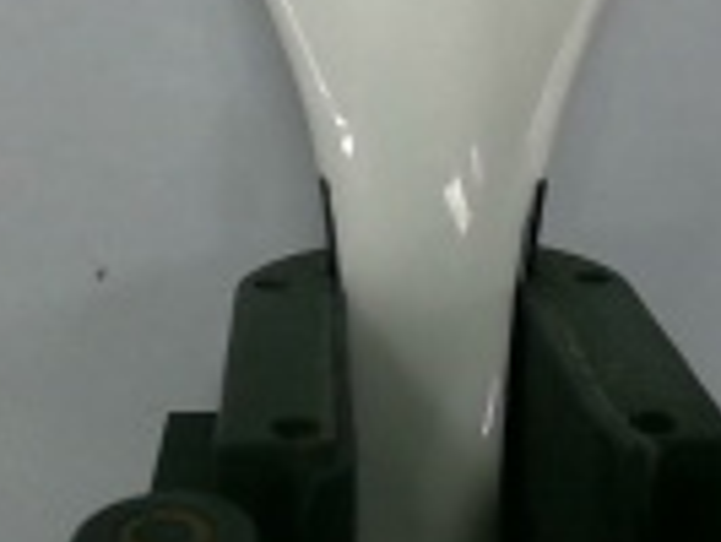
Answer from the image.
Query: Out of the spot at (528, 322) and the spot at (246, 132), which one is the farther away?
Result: For the spot at (528, 322) versus the spot at (246, 132), the deeper object is the spot at (246, 132).
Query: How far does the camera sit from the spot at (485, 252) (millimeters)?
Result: In camera coordinates, the spot at (485, 252) has a depth of 91 mm.
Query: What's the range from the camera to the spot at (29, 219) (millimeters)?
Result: From the viewpoint of this photo, the spot at (29, 219) is 107 mm away.
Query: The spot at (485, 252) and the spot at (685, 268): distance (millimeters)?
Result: The actual distance between the spot at (485, 252) and the spot at (685, 268) is close to 33 mm.
